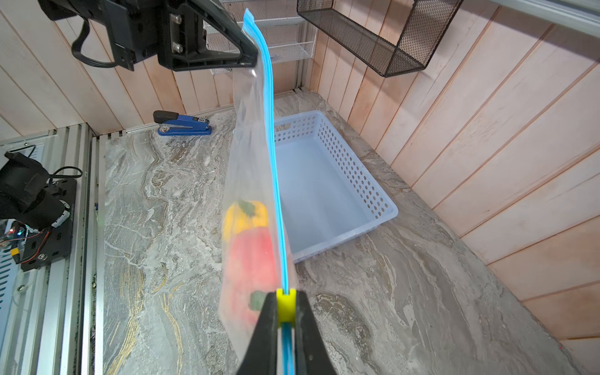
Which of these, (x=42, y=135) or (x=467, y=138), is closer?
(x=467, y=138)

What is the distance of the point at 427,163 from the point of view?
1.708 feet

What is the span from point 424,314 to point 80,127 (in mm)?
963

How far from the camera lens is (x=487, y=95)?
1.258ft

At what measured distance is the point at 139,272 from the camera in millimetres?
401

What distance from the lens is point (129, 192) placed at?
1.654ft

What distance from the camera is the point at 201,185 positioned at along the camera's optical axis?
52.9 centimetres

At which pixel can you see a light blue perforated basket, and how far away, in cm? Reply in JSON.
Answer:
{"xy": [324, 182], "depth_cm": 55.8}

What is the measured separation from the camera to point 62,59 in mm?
511

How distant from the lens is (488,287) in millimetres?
422

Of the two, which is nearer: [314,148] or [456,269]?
[456,269]

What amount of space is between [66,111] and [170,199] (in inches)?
16.31

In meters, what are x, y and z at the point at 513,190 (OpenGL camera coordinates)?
(0.417, -0.010, -0.385)

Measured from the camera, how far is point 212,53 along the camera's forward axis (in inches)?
7.46

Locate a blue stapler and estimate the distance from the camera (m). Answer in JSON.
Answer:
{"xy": [182, 124], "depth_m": 0.605}

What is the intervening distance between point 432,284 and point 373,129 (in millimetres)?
407

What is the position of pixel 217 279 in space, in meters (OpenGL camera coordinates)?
(-0.135, -0.170, -0.403)

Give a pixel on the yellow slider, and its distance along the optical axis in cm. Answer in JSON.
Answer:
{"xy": [285, 308], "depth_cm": 8.8}

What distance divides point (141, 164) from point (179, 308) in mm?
371

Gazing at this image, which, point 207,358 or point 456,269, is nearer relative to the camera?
point 207,358
